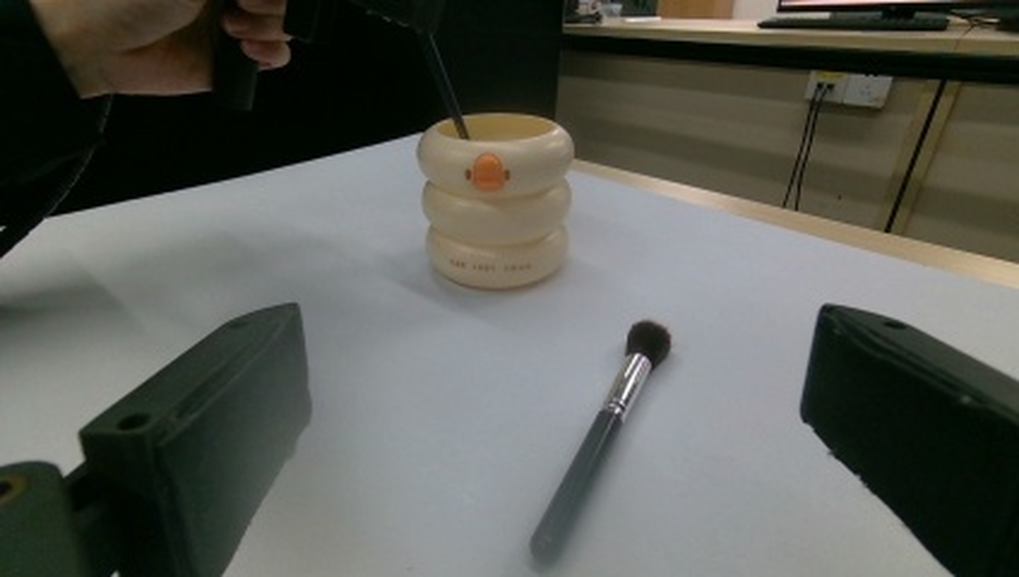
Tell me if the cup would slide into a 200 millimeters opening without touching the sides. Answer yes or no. Yes.
